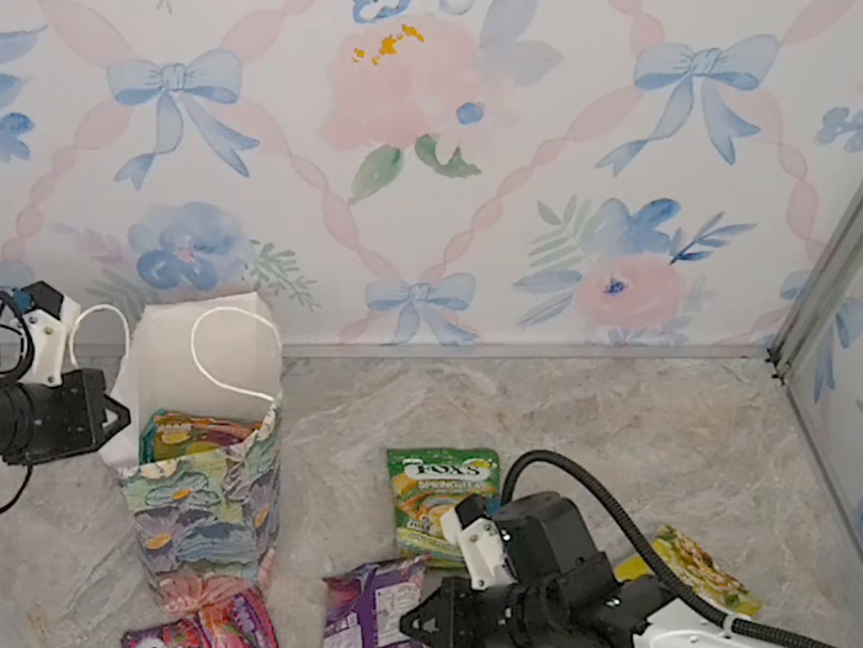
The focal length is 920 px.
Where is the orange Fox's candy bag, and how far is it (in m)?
(165, 437), 0.981 m
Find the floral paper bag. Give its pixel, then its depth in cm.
(196, 409), 100.6 cm
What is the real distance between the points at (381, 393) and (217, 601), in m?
0.37
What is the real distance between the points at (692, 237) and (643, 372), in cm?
18.2
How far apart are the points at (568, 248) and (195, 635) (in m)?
0.66
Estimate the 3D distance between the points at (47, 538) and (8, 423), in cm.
37.7
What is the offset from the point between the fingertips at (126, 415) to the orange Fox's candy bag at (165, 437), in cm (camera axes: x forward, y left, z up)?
13.1, -1.8, -1.9
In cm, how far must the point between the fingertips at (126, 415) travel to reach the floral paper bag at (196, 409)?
16.4
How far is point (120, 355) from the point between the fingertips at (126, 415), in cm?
5.7
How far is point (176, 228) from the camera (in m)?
1.13
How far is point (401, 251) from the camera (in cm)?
115.2
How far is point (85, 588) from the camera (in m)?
1.01
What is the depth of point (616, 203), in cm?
110.2
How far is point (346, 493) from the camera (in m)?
1.09
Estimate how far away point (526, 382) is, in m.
1.20
